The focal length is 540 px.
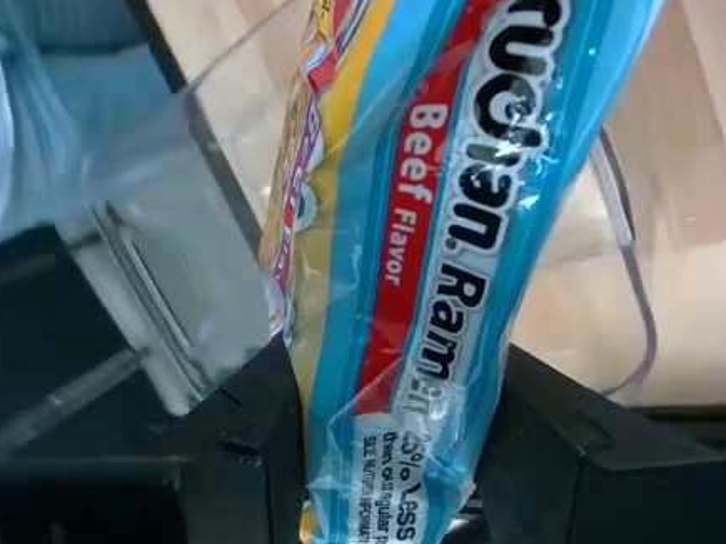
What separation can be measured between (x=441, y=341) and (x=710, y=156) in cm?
20.8

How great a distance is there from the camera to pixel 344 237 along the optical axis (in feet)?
0.23

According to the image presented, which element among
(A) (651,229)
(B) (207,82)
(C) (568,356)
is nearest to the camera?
(A) (651,229)

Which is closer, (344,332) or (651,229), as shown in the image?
(344,332)

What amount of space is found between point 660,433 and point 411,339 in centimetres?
3.2

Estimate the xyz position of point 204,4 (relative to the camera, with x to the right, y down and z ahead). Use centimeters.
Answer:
(-9.9, -16.8, 33.0)

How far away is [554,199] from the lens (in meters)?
0.06

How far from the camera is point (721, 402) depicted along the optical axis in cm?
26.3

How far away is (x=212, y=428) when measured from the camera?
0.208 feet

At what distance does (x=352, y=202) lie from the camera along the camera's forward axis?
67 mm

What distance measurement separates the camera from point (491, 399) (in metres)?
0.07

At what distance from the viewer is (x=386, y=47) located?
0.204 feet

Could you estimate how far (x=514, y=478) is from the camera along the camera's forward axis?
3.18 inches

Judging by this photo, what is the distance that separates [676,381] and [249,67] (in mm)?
295

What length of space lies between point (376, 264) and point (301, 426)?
1.09 inches

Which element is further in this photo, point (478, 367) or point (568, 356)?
point (568, 356)

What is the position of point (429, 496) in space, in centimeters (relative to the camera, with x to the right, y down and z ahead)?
(1.0, 3.3, 8.2)

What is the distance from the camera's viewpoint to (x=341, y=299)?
0.07 m

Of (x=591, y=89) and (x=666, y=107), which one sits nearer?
(x=591, y=89)

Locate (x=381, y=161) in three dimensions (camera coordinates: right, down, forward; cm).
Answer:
(0.2, -1.3, 6.4)

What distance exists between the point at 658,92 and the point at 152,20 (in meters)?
0.32

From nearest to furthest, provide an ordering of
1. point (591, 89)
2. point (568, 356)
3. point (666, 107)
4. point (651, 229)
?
point (591, 89), point (666, 107), point (651, 229), point (568, 356)

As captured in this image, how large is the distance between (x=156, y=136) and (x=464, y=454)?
399 millimetres
